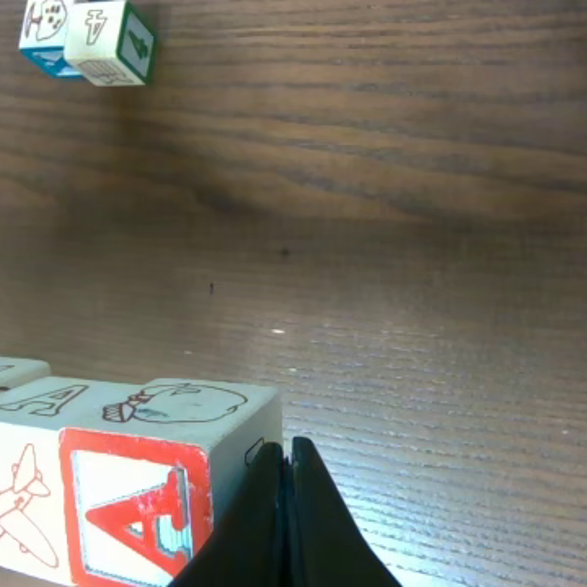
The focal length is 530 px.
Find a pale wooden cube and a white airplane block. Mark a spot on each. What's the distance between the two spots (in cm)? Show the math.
Pale wooden cube: pixel (110, 39), depth ≈ 24.3 cm
White airplane block: pixel (2, 472), depth ≈ 9.4 cm
Difference across the image ≈ 15.1 cm
Depth difference = 24.3 - 9.4 = 14.9 cm
Total distance = √(difference across the image² + depth difference²) = √(15.1² + 14.9²) = 21.2 cm
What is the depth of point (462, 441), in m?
0.203
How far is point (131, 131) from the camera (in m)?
0.268
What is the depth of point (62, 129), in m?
0.282
